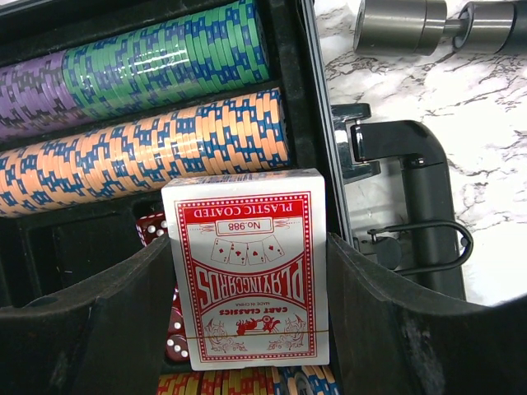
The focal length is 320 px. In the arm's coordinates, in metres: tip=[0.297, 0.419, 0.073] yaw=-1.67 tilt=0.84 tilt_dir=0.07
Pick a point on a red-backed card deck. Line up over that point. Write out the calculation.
Red-backed card deck: at (248, 232)
Where the gripper would land: (252, 241)
Offset right in the picture ≈ 0.003 m
Offset up in the picture ≈ 0.007 m
Picture right, in the arm's axes = (cos(yaw), sin(yaw)) = (cos(-1.67), sin(-1.67)) = (-0.099, -0.995)
Picture up, in the arm's axes = (-sin(yaw), cos(yaw)) = (0.995, -0.099)
Move = offset right × picture right + offset up × picture up = 0.003 × (-0.099, -0.995) + 0.007 × (0.995, -0.099) = (0.007, -0.004) m
Goal = tip + move = (0.297, 0.419) + (0.007, -0.004) = (0.304, 0.415) m
Distance to move = √(0.007² + (-0.004)²) = 0.008 m
Lined up before moving (within 0.02 m)? 0.008 < 0.02, so yes
